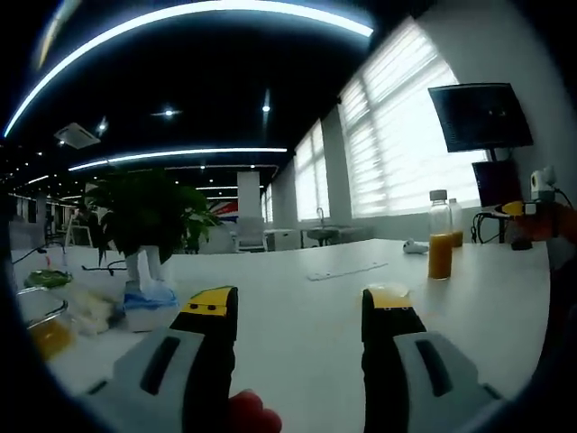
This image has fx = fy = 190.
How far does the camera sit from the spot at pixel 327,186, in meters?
About 3.069m.
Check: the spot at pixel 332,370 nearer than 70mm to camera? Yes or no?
No.
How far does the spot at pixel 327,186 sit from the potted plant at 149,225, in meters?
About 2.912m.
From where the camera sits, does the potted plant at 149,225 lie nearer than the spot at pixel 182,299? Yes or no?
Yes.
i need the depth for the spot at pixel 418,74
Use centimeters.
About 111.6cm.
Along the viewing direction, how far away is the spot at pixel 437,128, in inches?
About 43.3in.
